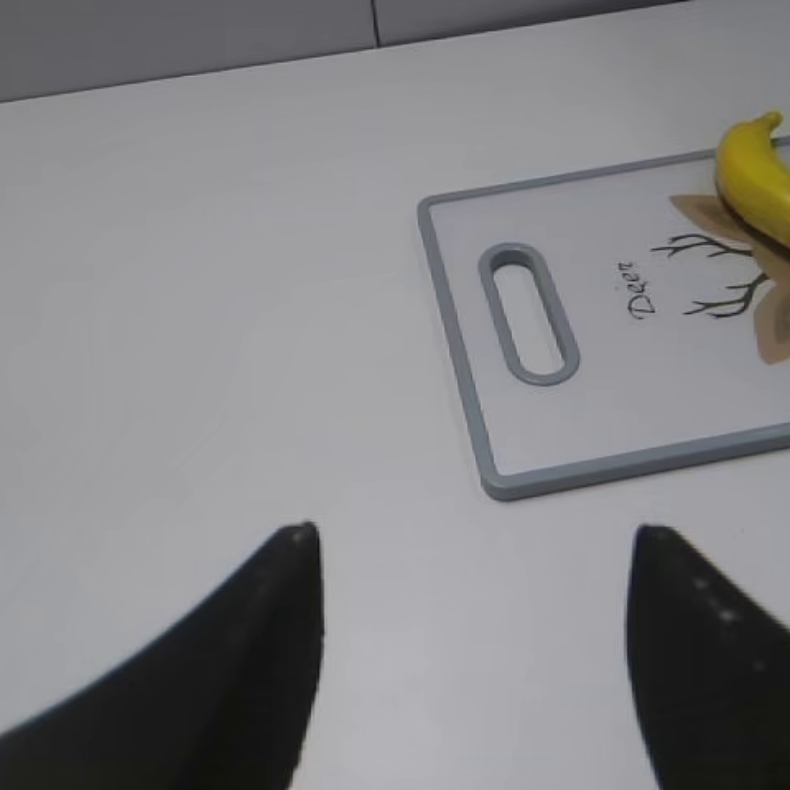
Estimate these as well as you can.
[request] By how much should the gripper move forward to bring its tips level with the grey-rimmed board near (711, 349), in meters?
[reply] Approximately 0.306 meters.
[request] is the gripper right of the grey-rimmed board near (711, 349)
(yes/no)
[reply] no
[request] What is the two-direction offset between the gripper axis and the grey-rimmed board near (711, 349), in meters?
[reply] Right 0.130 meters, down 0.067 meters.
